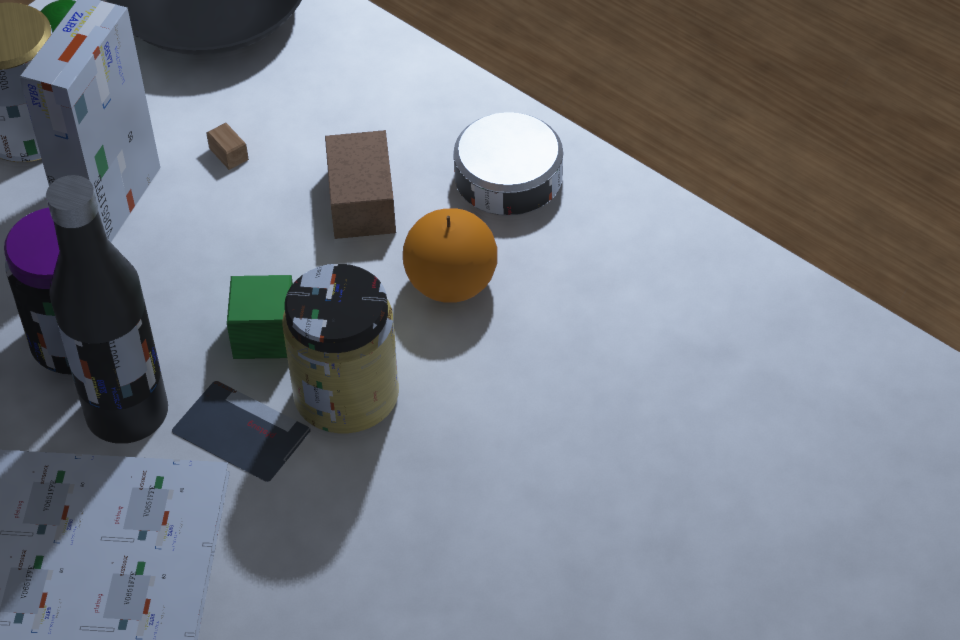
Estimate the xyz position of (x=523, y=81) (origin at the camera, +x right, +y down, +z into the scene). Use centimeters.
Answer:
(6.1, -33.5, 284.1)

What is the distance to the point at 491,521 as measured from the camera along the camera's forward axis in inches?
54.71

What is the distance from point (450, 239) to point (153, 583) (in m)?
0.33

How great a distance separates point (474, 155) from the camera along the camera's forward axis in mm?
1559

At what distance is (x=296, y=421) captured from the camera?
144.5 centimetres

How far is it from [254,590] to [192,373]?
0.19 metres

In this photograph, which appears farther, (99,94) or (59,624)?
(99,94)

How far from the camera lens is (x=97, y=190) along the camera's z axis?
59.41 inches

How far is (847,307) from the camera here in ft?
4.93

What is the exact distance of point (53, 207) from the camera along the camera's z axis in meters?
1.27

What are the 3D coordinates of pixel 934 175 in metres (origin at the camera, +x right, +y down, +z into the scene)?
(0.610, -0.194, 2.714)

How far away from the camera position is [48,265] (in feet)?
4.58

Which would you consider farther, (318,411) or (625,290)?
(625,290)

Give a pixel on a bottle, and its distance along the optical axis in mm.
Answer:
(103, 321), 1331 mm

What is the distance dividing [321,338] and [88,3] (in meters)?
0.33

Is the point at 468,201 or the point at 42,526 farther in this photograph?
the point at 468,201

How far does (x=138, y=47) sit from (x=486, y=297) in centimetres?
40.1

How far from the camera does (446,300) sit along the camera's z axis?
4.883 feet

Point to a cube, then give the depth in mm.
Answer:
[257, 316], 1450 mm
